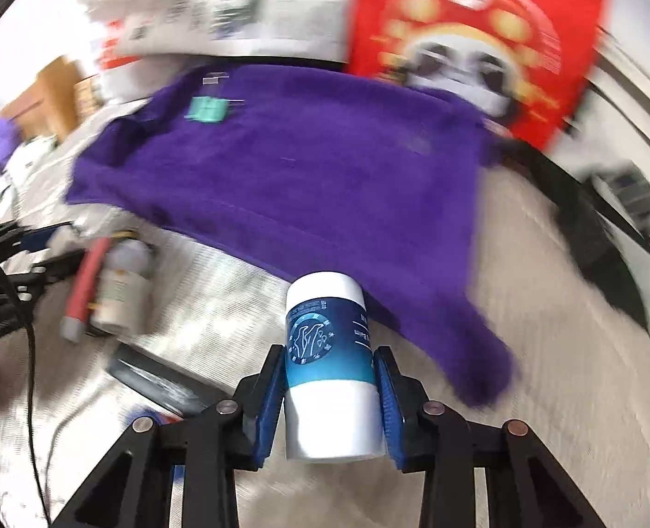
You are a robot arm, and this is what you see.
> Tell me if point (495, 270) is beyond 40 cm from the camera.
nope
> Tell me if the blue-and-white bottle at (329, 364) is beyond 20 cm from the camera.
nope
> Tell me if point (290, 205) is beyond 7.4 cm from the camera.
yep
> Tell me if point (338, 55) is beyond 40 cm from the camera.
nope
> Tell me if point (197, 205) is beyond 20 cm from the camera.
nope
